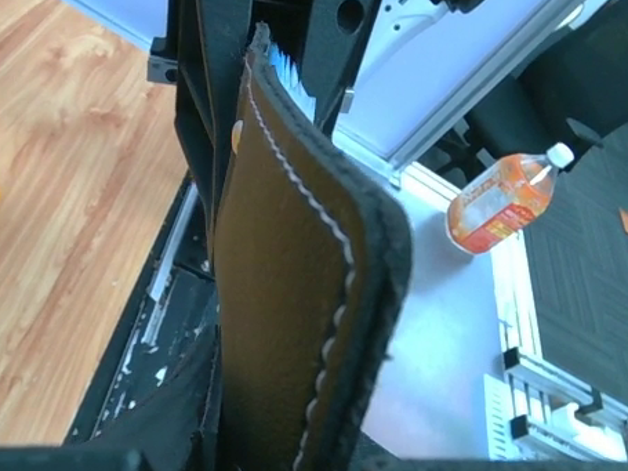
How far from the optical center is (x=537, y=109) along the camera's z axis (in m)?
2.718

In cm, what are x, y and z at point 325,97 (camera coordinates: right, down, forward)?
(0.3, -4.0, 17.8)

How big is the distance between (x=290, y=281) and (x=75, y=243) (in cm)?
55.7

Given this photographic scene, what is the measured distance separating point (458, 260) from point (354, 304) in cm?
93.7

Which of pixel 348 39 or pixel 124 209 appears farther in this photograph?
pixel 124 209

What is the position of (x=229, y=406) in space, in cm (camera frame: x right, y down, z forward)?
(-1.3, 2.6, 8.9)

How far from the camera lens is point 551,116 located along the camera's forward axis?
260.9cm

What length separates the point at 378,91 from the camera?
92.0cm

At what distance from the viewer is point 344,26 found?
178 millimetres

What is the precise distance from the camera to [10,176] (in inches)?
22.59

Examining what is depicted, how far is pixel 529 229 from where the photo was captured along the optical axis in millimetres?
3138

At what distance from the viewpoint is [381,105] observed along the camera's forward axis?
0.936 metres

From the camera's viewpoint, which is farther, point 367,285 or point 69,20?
point 69,20

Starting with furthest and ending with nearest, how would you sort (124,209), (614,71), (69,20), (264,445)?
1. (614,71)
2. (69,20)
3. (124,209)
4. (264,445)

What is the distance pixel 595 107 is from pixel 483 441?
2.093 meters

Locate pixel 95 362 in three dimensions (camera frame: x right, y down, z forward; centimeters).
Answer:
(-19.9, 11.5, 51.8)

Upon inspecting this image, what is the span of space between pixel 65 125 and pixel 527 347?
0.730m

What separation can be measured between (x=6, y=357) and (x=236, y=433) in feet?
1.538

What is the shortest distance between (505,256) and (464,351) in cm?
27.2

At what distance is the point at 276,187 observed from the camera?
0.079 metres

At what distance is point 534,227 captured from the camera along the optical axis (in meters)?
3.192

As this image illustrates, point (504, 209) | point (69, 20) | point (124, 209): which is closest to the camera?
point (124, 209)

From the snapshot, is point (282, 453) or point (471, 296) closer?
point (282, 453)
